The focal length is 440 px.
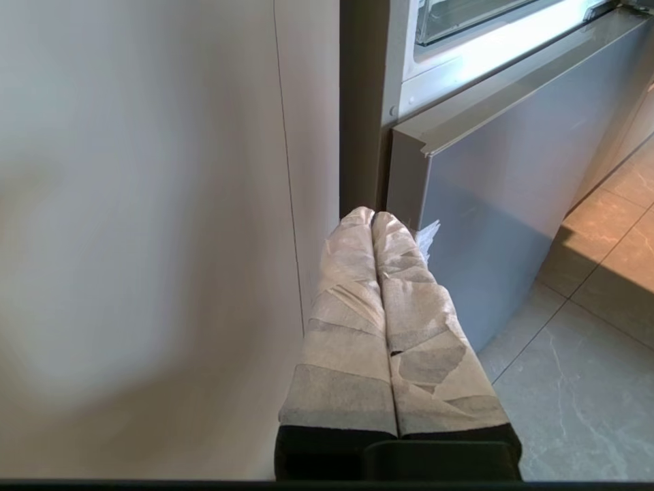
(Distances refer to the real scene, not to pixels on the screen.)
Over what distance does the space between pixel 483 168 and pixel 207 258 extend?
1.086ft

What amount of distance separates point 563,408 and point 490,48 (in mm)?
903

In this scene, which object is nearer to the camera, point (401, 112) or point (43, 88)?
point (43, 88)

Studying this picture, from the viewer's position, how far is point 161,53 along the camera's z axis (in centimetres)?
28.1

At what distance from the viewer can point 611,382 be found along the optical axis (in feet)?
3.629

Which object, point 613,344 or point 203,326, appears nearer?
point 203,326

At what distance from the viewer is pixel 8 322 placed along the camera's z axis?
0.303m

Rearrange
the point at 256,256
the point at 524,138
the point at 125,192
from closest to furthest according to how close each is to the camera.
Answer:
the point at 125,192, the point at 256,256, the point at 524,138

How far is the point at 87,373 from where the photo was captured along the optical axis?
1.234 feet

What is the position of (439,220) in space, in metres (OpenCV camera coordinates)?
(0.128, -0.029, 0.511)

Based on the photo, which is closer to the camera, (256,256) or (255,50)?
(255,50)

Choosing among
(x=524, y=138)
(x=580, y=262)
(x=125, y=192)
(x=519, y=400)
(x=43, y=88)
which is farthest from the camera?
(x=580, y=262)

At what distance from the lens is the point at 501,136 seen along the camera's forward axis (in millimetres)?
513

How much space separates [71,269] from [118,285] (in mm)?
42

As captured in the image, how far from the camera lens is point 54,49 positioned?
0.240 metres

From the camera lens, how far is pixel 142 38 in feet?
0.880

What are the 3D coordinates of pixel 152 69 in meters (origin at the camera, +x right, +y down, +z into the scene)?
(-0.110, -0.111, 0.282)

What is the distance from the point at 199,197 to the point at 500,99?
0.357 m

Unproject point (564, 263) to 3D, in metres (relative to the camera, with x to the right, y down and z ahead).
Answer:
(0.746, 0.057, 1.390)

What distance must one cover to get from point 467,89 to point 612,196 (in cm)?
139.6

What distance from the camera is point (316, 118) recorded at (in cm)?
40.8

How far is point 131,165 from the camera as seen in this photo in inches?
12.02

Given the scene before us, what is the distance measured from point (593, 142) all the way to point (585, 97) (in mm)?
215
